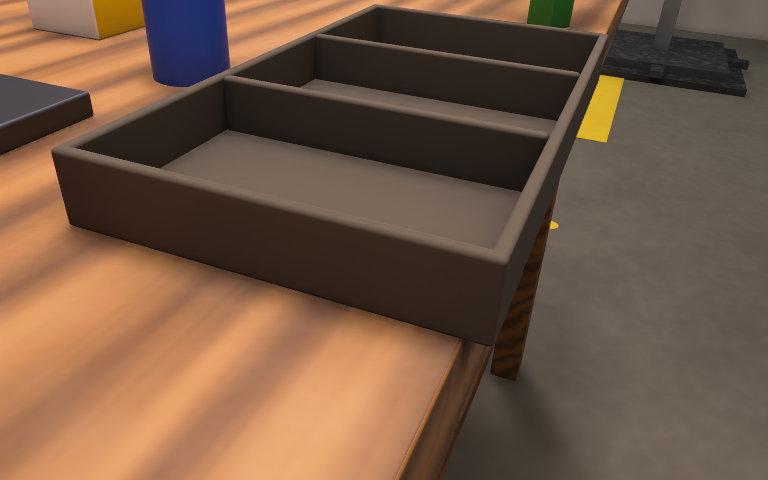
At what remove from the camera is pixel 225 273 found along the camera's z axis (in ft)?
0.775

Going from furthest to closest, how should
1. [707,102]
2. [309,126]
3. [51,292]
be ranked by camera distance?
[707,102], [309,126], [51,292]

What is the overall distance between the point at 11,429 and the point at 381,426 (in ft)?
0.330

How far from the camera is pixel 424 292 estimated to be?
8.06 inches

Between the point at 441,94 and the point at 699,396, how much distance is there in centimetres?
129.3

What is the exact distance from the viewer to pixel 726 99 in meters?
3.218

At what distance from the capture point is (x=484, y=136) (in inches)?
11.20

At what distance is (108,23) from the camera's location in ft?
1.648

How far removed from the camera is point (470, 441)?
127.1 cm

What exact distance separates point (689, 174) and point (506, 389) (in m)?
1.480

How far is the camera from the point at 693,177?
239.4 cm

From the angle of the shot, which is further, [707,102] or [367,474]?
[707,102]

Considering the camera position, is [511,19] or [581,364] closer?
[511,19]

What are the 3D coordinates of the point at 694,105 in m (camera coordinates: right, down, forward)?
(1.541, -0.667, 3.116)

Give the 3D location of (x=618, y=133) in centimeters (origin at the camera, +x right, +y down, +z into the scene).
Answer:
(102.7, -46.7, 275.1)

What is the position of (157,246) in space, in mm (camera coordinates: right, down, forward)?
(-88, 3, 245)

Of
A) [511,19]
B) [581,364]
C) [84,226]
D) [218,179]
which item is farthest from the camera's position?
[581,364]

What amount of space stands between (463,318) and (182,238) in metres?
0.110

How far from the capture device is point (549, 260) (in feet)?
6.092

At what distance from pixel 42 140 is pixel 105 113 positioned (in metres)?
0.046

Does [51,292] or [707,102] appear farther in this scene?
[707,102]

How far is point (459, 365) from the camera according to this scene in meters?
0.214

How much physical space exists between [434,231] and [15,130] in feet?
0.727
